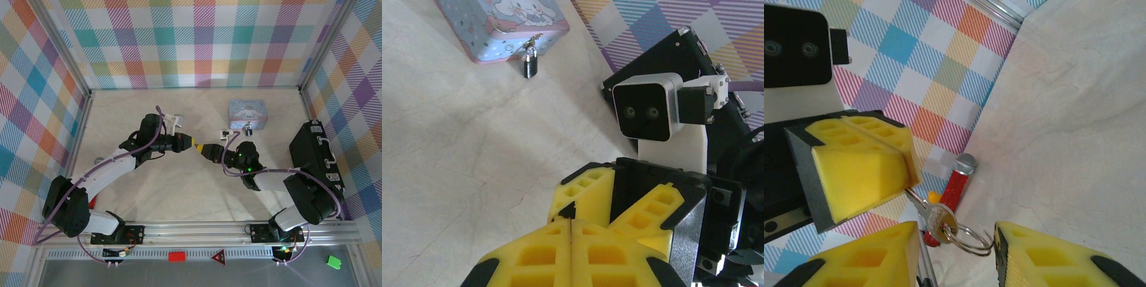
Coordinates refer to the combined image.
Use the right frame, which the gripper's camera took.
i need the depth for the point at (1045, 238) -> 74 millimetres
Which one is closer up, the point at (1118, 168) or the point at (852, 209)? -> The point at (852, 209)
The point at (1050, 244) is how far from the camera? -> 71 millimetres
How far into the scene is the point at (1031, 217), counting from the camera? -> 314 millimetres
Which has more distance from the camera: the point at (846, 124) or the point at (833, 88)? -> The point at (833, 88)
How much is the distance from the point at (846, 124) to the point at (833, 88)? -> 45 millimetres
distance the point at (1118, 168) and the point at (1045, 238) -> 208 millimetres
